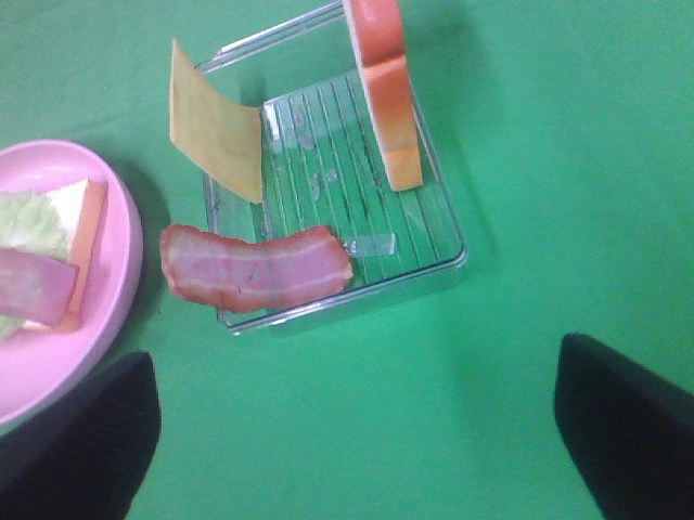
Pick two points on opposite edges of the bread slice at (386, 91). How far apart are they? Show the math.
Physical size ≈ 2.1 cm
Edge pixels: (367, 96), (410, 86)
Apparent size = √((410 − 367)² + (96 − 86)²) = 44 px
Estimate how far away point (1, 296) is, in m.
0.351
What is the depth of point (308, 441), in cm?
29.4
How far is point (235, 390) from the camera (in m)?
0.317
